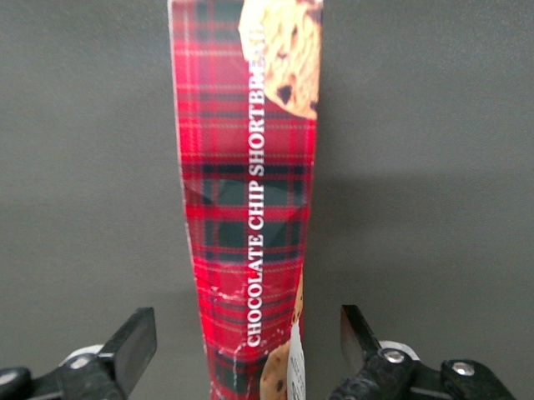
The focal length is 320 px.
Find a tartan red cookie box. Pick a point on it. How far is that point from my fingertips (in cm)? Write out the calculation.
Where the fingertips would meet: at (245, 307), depth: about 16.3 cm
Tartan red cookie box: at (249, 209), depth: about 8.5 cm
Ahead = object depth - fingertip depth = 8.5 - 16.3 = -7.8 cm
Right of the fingertips: about 0.7 cm
Down from the fingertips: about -5.1 cm
Distance = sqrt(ahead^2 + right^2 + down^2) = sqrt((-7.8)^2 + 0.7^2 + (-5.1)^2) = 9.3 cm
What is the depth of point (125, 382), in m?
0.118
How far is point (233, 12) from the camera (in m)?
0.071
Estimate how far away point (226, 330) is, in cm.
9.6
